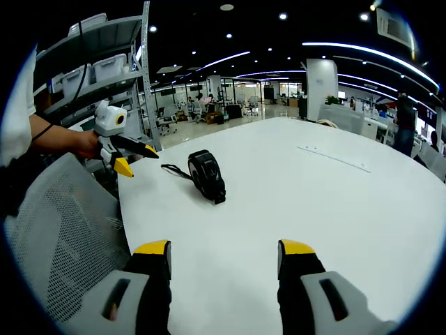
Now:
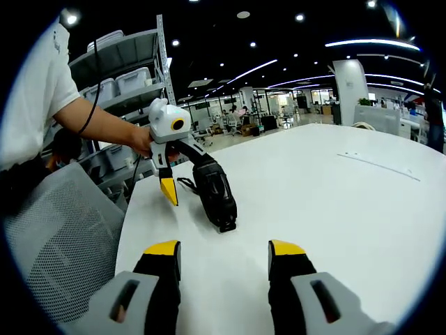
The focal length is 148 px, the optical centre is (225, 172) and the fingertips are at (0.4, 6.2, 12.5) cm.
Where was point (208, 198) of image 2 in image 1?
[205, 179]
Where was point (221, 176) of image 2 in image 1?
[215, 163]
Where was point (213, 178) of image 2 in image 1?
[209, 164]
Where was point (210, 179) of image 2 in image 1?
[207, 165]
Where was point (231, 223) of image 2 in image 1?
[221, 197]
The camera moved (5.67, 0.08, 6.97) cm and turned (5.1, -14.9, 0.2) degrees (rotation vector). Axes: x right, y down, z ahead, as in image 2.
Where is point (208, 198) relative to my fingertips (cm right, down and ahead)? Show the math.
Match in image 1: (205, 179)
Lens distortion: small
With the camera's turn undone = (205, 179) rotated by (-5.1, 14.9, -0.2) degrees = (244, 192)
Disparity in x = 244 - 208 = 36 px
Pixels from centre = 244 - 225 = 19 px
Depth = (focal length · move right - pixels from centre · move ahead) / disparity = (148 · 5.67 - 19 · 6.97) / 36 = (839.16 - 132.43) / 36 = 706.73 / 36 = 19.6 cm
Right of the camera = (x - centre x) · depth / focal length = (208 - 225) · 19.6 / 148 = -2.3 cm
Down from the camera = (y - centre y) · depth / focal length = (198 - 172) · 19.6 / 148 = 3.4 cm
Offset = (right, down, depth) - fingertips = (-2.3, 3.4, 19.6) - (0.4, 6.2, 12.5) = (-2.7, -2.8, 7.1) cm
Between the fingers? no
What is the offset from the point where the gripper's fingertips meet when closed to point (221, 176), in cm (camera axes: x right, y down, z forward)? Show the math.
Match in image 1: (215, 163)
Lens distortion: small
With the camera's turn undone = (215, 163) rotated by (-5.1, 14.9, -0.2) degrees = (254, 176)
Disparity in x = 254 - 221 = 33 px
Pixels from centre = 254 - 225 = 29 px
Depth = (focal length · move right - pixels from centre · move ahead) / disparity = (148 · 5.67 - 29 · 6.97) / 33 = (839.16 - 202.13) / 33 = 637.03 / 33 = 19.3 cm
Right of the camera = (x - centre x) · depth / focal length = (221 - 225) · 19.3 / 148 = -0.5 cm
Down from the camera = (y - centre y) · depth / focal length = (176 - 172) · 19.3 / 148 = 0.5 cm
Offset = (right, down, depth) - fingertips = (-0.5, 0.5, 19.3) - (0.4, 6.2, 12.5) = (-0.9, -5.7, 6.8) cm
Between the fingers? no
